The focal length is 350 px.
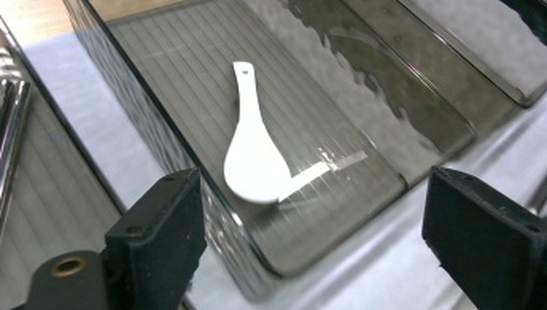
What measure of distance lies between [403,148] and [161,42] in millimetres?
217

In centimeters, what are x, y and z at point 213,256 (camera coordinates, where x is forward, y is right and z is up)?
(21.0, -3.6, -6.2)

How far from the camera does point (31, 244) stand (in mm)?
192

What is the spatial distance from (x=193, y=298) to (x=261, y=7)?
0.861 ft

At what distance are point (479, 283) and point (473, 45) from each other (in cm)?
37.0

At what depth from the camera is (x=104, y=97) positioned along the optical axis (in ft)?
0.83

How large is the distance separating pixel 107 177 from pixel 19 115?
2.70 inches

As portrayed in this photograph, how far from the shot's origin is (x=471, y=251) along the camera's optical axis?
0.08 m

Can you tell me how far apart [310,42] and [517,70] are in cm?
21.9

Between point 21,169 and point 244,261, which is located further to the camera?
point 21,169

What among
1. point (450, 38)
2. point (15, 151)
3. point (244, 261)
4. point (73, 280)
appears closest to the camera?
point (73, 280)

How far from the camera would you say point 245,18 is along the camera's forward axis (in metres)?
0.33

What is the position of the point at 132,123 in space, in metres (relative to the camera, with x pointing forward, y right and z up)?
(0.245, -0.098, 0.022)

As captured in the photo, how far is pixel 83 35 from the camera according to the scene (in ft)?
0.83

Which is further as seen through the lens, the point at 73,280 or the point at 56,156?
the point at 56,156

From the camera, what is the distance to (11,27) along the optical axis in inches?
10.59

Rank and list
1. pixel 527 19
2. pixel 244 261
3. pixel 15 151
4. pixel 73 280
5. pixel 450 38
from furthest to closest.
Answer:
pixel 450 38
pixel 527 19
pixel 15 151
pixel 244 261
pixel 73 280

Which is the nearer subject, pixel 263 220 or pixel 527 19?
pixel 263 220

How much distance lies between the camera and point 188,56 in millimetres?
288

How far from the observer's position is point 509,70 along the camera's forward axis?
351 millimetres

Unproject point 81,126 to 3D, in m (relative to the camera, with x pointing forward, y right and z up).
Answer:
(0.237, -0.129, 0.019)

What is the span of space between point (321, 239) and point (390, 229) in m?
0.05

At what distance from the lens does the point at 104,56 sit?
22.2cm
